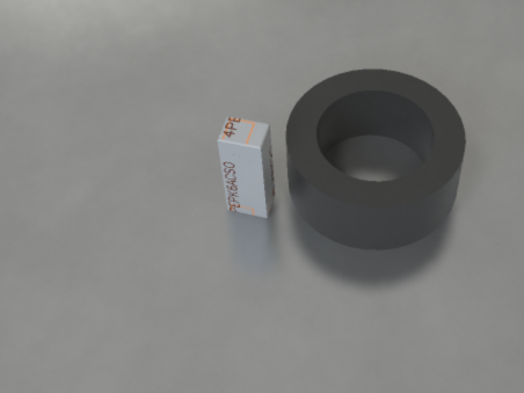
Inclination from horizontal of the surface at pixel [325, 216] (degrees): 90 degrees
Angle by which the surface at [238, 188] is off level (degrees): 90 degrees
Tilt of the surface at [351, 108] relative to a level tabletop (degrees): 90 degrees
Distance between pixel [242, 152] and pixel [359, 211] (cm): 8 centimetres
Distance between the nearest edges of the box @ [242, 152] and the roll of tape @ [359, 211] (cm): 1 centimetre
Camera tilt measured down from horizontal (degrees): 55 degrees
